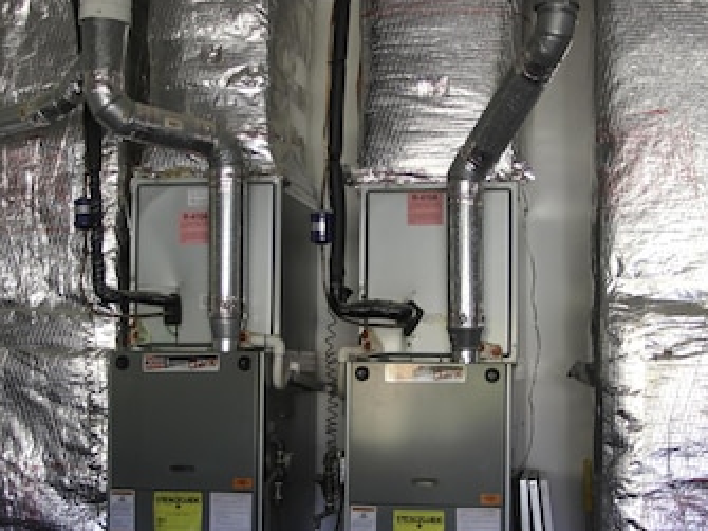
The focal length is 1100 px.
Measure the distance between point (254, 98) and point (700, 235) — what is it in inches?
57.4

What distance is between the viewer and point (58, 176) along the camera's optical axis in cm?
381

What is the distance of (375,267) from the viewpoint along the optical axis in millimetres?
3393

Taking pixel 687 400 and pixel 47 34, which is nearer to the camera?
pixel 687 400

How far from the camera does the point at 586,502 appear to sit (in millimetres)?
3624

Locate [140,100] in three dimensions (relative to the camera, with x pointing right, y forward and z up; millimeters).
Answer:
(-748, 3874, 576)

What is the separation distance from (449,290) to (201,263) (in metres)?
0.78

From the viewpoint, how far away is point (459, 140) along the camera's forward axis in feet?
11.4

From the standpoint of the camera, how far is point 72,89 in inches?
142

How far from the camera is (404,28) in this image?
356 cm

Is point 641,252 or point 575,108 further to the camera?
point 575,108

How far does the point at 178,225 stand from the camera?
11.4 feet

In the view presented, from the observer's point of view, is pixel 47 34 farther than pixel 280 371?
Yes

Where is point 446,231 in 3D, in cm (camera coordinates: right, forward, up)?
(28, 333, 10)

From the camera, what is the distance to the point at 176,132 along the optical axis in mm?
3364

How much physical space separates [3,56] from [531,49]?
1923 mm

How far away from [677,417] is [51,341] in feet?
6.76

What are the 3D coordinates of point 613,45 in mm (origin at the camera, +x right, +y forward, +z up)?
(809, 3444, 683)

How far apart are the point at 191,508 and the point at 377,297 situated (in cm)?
85

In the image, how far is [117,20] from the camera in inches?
136

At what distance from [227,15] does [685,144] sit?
4.98ft
